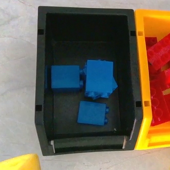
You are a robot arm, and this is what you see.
left or right for the black bin at (43, 84)
=> left
Along the direction of approach, how far does the black bin at (43, 84) lie ahead of the tips?
=> approx. 0.133 m
